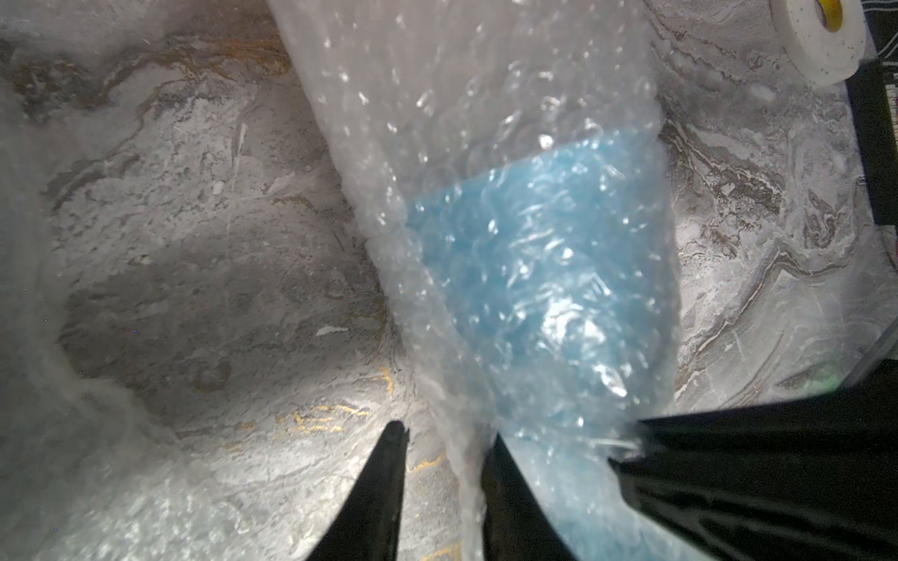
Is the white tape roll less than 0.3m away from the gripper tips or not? no
